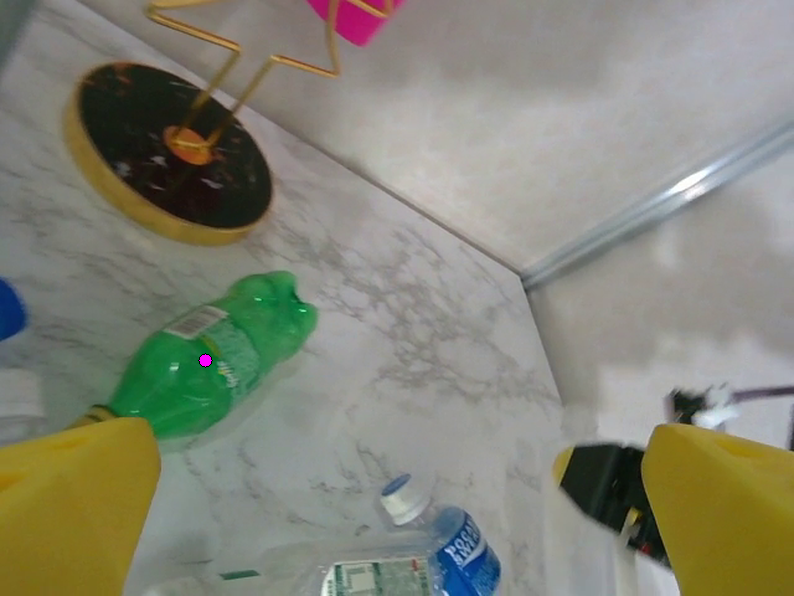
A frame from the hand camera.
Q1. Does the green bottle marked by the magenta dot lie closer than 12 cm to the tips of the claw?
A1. no

